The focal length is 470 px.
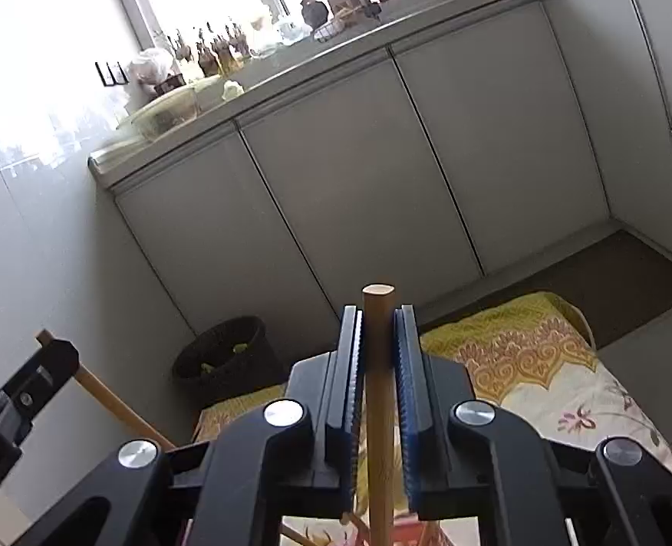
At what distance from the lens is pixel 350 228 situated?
3.909 ft

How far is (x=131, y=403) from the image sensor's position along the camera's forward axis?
0.941m

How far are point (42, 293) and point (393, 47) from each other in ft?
3.079

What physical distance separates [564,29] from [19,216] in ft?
4.195

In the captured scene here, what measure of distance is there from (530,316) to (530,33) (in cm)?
74.3

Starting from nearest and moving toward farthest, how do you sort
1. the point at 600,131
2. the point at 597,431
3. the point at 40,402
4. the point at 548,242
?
1. the point at 40,402
2. the point at 597,431
3. the point at 600,131
4. the point at 548,242

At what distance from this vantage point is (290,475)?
7.8 cm

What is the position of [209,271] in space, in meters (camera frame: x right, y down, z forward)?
(-0.341, 0.000, 1.250)

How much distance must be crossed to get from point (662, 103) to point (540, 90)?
0.394 m

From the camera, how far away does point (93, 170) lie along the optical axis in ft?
3.661

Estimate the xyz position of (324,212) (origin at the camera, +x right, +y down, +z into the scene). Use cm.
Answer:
(-2.8, -14.9, 117.5)

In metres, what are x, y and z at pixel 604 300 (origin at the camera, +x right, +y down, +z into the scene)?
(0.657, 0.086, 1.035)

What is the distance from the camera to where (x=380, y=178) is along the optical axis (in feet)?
3.727

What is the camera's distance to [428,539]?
1.067 feet

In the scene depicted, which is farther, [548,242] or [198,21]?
[198,21]

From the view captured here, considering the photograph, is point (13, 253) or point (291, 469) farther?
point (13, 253)

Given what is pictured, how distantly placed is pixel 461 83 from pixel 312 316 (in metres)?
0.722

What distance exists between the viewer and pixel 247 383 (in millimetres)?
1036

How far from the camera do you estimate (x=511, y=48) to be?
3.249 feet

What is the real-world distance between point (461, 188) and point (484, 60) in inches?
12.85

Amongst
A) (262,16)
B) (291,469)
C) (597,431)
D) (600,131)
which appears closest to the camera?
(291,469)

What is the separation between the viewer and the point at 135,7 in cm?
155.3
